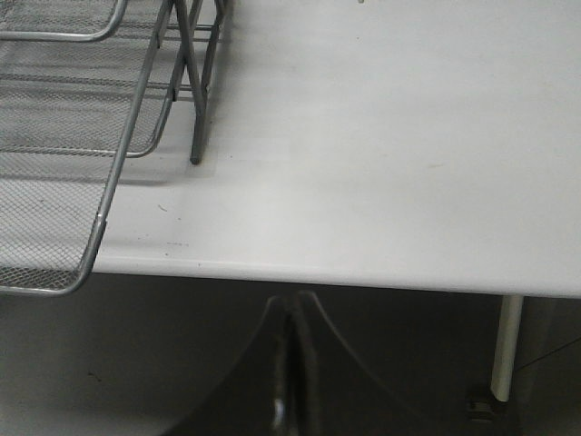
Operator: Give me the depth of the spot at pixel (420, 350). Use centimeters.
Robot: Seen from the camera, the spot at pixel (420, 350) lies at a depth of 102.2 cm.
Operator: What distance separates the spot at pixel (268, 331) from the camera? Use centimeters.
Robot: The depth of the spot at pixel (268, 331) is 9.2 cm.
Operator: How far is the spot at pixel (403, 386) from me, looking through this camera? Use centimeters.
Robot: The spot at pixel (403, 386) is at a depth of 99.3 cm.
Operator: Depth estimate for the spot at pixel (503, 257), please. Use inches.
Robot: The camera sees the spot at pixel (503, 257) at a depth of 15.7 in.
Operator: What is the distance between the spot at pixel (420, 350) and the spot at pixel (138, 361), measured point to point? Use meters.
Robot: The spot at pixel (420, 350) and the spot at pixel (138, 361) sit about 0.660 m from each other.
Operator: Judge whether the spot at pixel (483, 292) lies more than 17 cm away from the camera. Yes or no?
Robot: Yes
